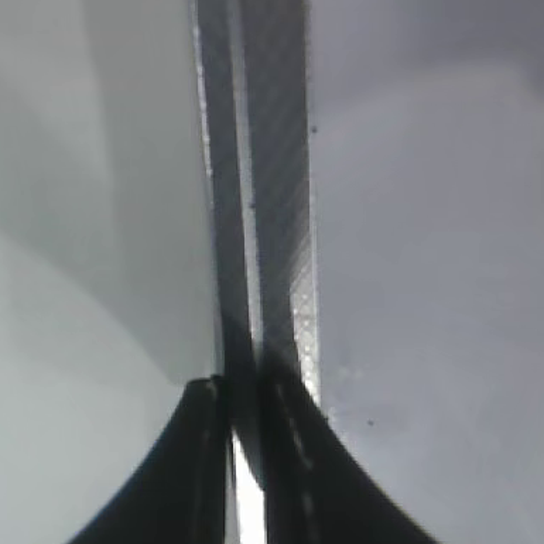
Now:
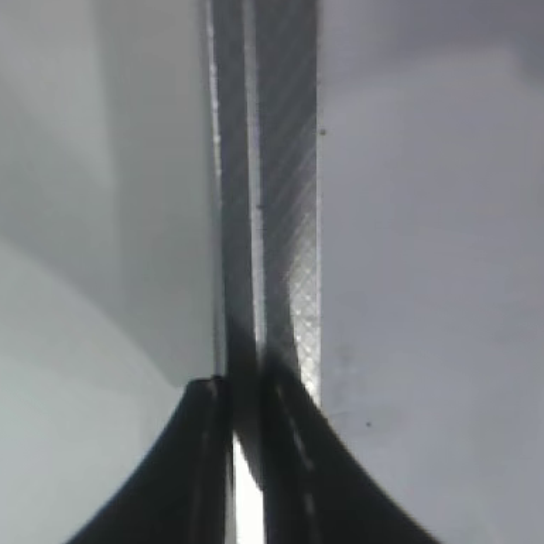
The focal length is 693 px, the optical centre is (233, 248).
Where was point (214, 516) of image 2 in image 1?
on the gripper
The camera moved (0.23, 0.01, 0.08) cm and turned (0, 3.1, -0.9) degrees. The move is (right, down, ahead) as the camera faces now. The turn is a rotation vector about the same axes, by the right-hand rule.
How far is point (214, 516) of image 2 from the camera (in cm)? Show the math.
In image 1: it moves with the camera, so can't triangulate
Estimated depth ≈ 8.8 cm
